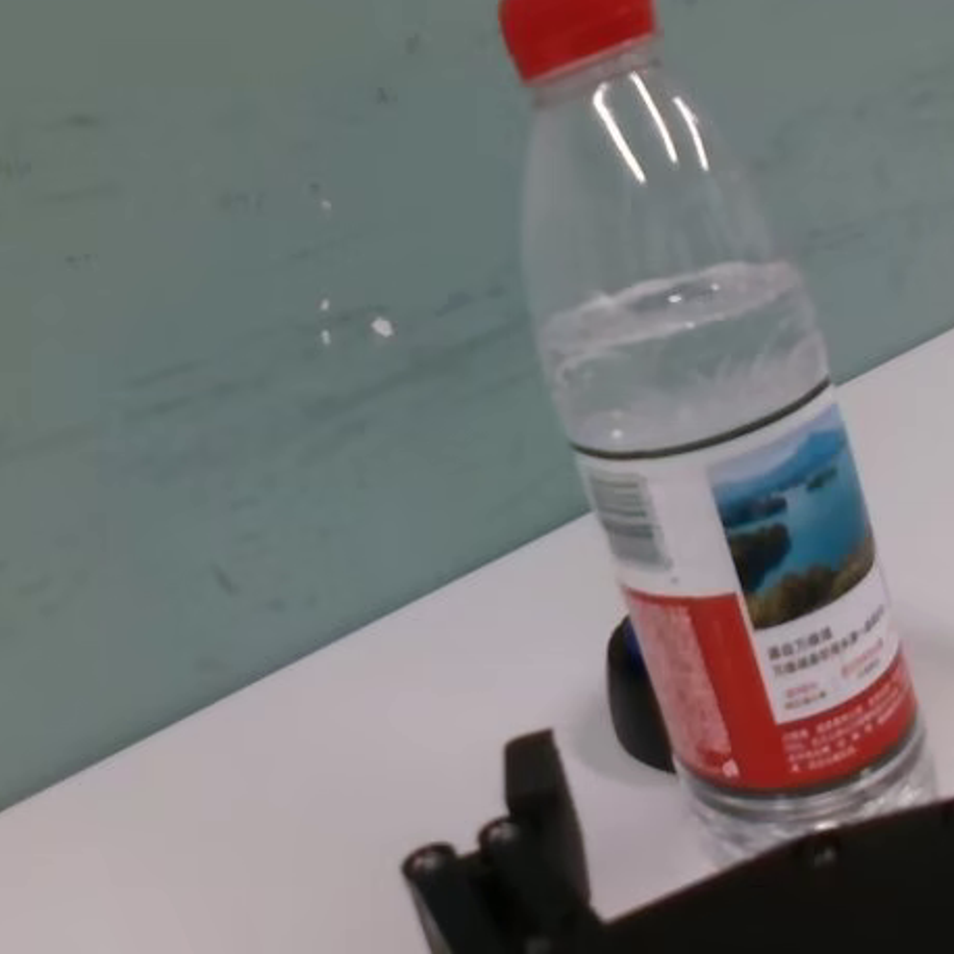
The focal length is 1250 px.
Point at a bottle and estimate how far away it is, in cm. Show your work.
Pixel: (675, 323)
Edges: (571, 440), (824, 356)
Span in the image = √((824 - 571)² + (440 - 356)²) = 267 px
Physical span ≈ 6.0 cm
Distance = focal length × physical span / span in the image = 1250 × 6.0 / 267 = 28.1 cm
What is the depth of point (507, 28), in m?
0.271
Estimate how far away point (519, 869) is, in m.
0.157
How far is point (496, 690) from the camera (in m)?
0.475
